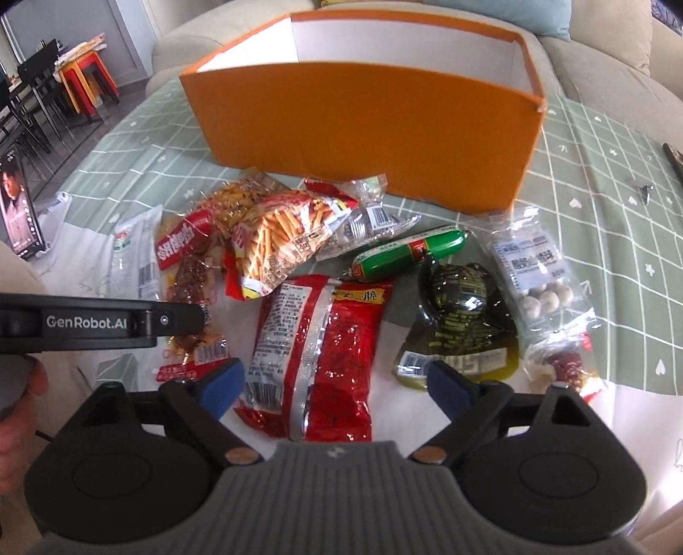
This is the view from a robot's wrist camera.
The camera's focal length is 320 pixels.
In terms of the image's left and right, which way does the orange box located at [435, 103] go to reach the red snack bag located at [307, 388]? left
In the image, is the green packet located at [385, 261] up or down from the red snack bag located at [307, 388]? up
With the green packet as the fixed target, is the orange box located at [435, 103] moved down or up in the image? down
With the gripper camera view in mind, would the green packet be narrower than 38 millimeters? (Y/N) Y
